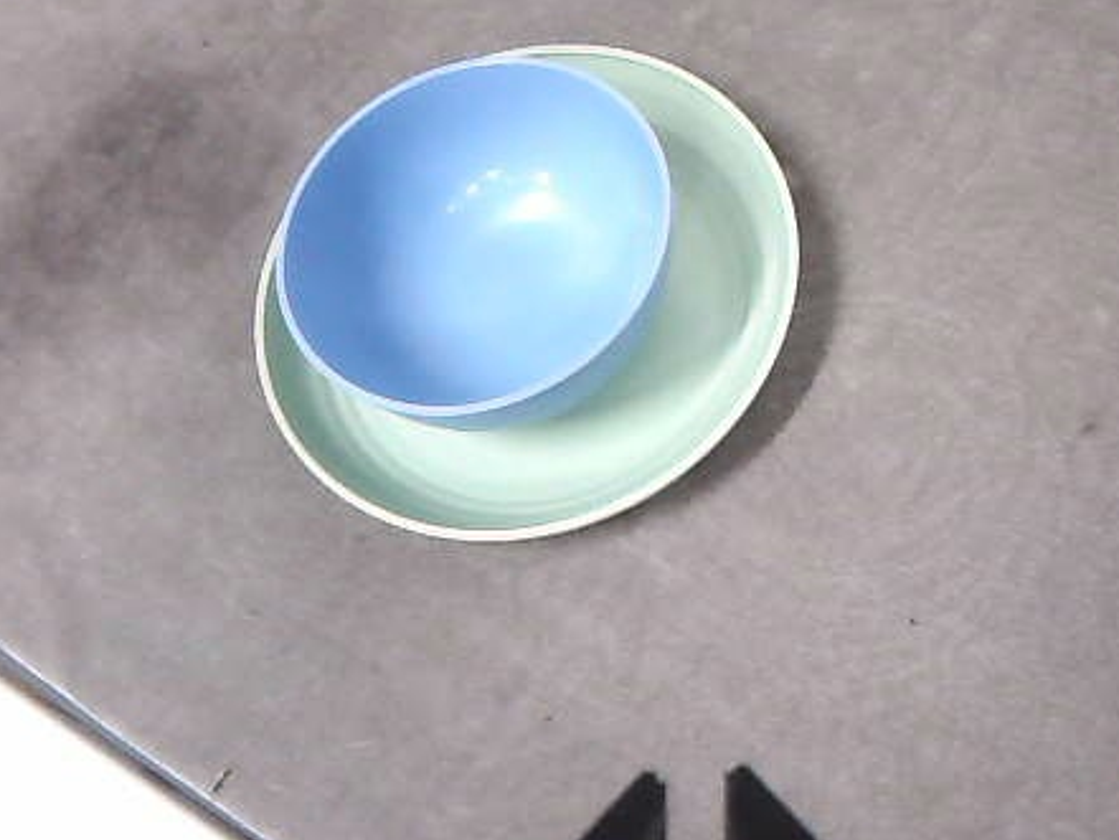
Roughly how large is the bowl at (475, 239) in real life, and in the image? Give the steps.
Actual span ≈ 12.8 cm
Edges: (285, 216), (660, 263)
Span in the image = √((660 − 285)² + (263 − 216)²) = 378 px
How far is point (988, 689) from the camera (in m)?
0.360
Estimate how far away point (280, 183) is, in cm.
47.6
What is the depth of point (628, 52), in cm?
43.1
